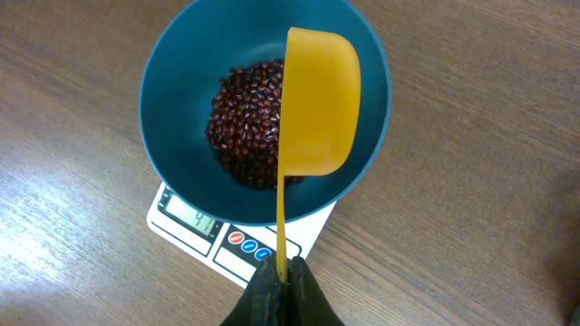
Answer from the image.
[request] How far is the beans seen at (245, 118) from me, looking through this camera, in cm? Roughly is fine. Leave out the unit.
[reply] 25
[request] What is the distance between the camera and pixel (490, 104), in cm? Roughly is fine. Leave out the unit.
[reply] 27
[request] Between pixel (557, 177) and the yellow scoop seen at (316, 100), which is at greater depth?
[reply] pixel (557, 177)
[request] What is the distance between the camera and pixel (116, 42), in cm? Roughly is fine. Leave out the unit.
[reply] 33
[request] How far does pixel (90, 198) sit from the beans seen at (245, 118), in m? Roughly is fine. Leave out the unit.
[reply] 0.20
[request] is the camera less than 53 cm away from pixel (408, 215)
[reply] Yes
